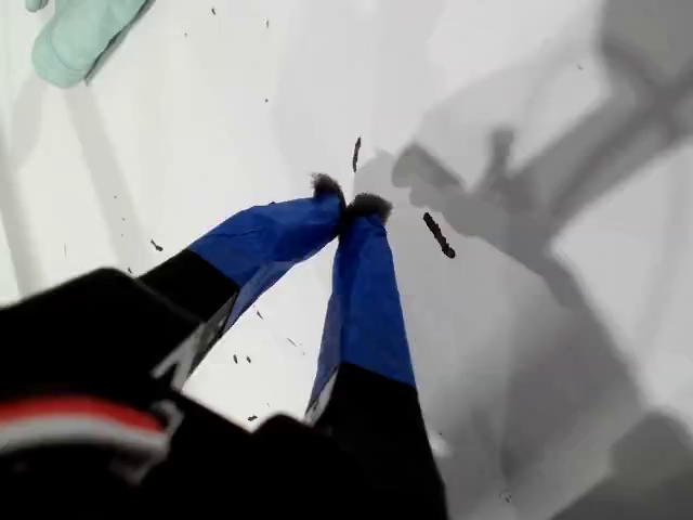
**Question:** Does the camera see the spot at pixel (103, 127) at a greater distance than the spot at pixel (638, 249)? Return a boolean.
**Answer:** true

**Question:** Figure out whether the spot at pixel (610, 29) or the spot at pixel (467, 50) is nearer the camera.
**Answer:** The spot at pixel (610, 29) sits closer.

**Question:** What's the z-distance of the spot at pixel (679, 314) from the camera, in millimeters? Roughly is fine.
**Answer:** That's 120 mm.

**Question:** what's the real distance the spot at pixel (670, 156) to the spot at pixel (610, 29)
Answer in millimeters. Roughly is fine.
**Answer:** Roughly 30 mm in a straight line.

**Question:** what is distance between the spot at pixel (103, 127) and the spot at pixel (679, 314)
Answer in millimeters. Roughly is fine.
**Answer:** Roughly 243 mm in a straight line.

